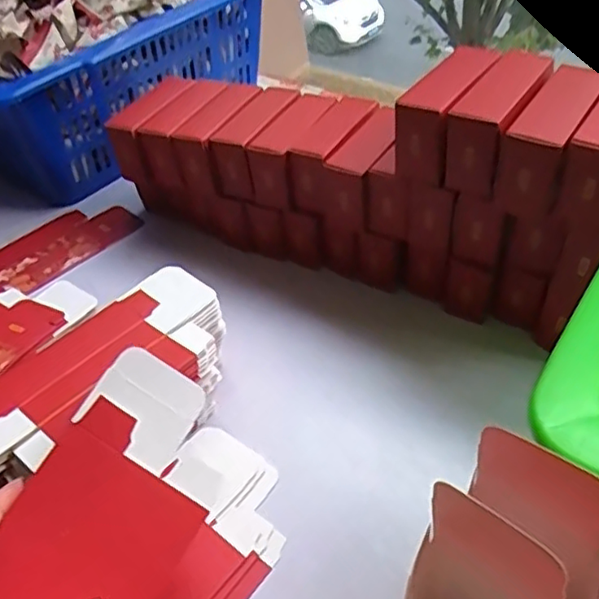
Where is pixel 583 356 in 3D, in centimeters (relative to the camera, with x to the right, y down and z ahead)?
(11.1, 2.2, 24.2)

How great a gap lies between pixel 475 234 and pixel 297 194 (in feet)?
0.454

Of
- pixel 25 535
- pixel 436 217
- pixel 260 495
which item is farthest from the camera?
pixel 436 217

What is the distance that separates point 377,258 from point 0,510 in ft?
0.969

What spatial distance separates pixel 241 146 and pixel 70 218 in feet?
0.714

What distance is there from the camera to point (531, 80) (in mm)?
376

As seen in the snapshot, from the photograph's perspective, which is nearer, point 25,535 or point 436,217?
point 25,535

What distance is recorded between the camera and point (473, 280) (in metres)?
0.423

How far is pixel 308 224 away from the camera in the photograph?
0.481 m

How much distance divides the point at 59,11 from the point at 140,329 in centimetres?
36.8

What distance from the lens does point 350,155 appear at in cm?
43.7

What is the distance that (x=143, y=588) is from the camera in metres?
0.288

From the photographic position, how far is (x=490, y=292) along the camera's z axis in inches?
16.68

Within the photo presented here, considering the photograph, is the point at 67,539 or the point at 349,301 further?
the point at 349,301

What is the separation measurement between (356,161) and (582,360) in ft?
0.782

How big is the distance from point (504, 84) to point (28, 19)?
482 millimetres

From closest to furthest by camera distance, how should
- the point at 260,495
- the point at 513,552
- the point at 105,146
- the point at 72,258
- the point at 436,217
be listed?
the point at 513,552, the point at 260,495, the point at 436,217, the point at 72,258, the point at 105,146

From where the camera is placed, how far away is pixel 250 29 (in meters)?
0.695

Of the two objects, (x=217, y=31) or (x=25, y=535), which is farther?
(x=217, y=31)

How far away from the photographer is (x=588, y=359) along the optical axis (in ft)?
0.790

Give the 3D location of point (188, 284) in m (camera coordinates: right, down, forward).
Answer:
(-0.073, -0.010, 0.409)

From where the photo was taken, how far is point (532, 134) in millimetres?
335

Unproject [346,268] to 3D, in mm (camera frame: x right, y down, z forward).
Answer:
(37, -24, 489)
